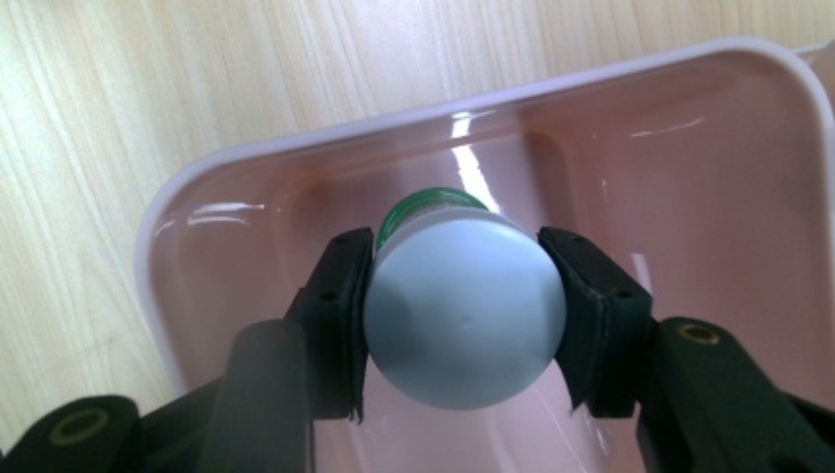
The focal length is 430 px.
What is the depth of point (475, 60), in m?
0.212
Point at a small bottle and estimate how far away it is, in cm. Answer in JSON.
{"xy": [465, 310], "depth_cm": 8.1}
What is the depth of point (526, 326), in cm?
8.2
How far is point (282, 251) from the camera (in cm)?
21.6
